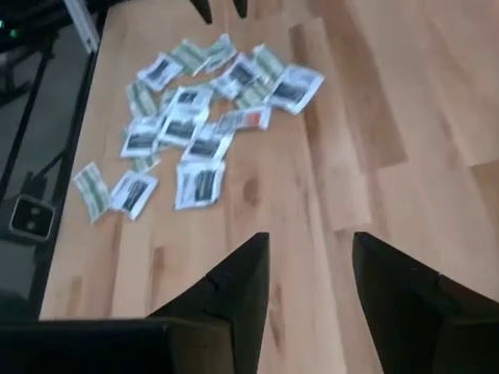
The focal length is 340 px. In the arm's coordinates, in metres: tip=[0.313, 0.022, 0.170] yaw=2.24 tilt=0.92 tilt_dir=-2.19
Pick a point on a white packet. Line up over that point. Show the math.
White packet: at (135, 187)
Where the gripper would land: (377, 317)
Offset right in the image: about -0.251 m
Offset up in the image: about 0.148 m
Image right, in the arm's axes = (cos(yaw), sin(yaw)) = (cos(2.24), sin(2.24)) = (-0.620, 0.784)
Image up, in the arm's axes = (-sin(yaw), cos(yaw)) = (-0.784, -0.620)
Move = offset right * image right + offset up * image up = -0.251 * (-0.620, 0.784) + 0.148 * (-0.784, -0.620) = (0.040, -0.289) m
New position = tip + move = (0.313, 0.022) + (0.040, -0.289) = (0.353, -0.267) m
Length of the move = sqrt(0.040^2 + (-0.289)^2) = 0.292 m
Lined up before the move (within 0.02 m)? 0.292 >= 0.02, so no
